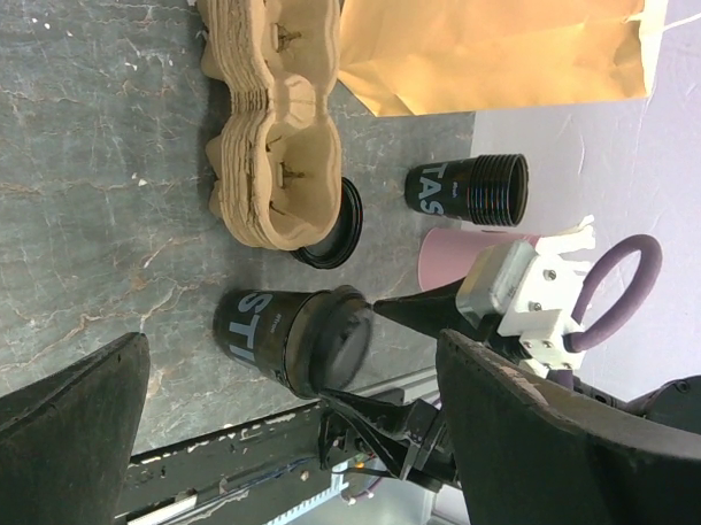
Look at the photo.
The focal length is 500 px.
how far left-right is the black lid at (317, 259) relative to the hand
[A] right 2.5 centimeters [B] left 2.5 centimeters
A
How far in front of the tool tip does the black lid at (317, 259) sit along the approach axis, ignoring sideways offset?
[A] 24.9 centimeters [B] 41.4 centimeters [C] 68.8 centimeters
A
